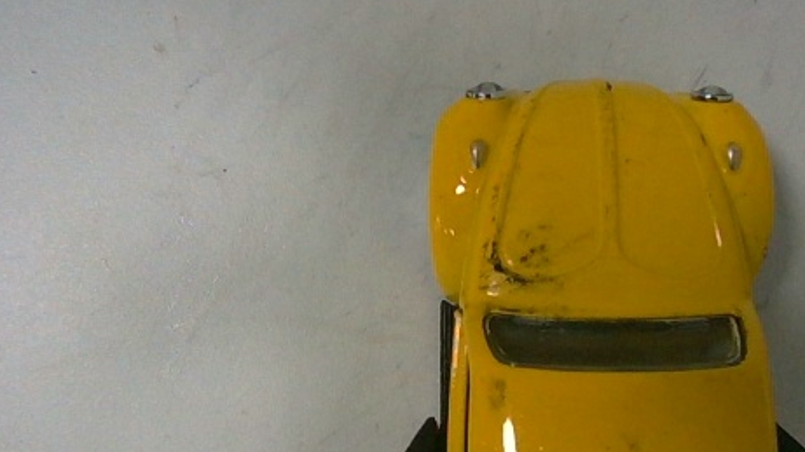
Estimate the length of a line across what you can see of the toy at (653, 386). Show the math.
Actual size ≈ 3.7 cm
Edge pixels: (450, 390), (773, 385)
Size in pixels = √((773 − 450)² + (390 − 385)²) = 323 px
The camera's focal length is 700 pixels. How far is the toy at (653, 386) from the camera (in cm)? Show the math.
Depth = focal length × actual size ÷ size in pixels = 700 × 3.7 ÷ 323 = 8.0 cm
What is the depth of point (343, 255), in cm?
10.8
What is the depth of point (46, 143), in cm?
10.7
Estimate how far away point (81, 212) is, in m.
0.107
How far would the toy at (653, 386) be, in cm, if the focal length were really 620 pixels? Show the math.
Depth = focal length × actual size ÷ size in pixels = 620 × 3.7 ÷ 323 = 7.1 cm
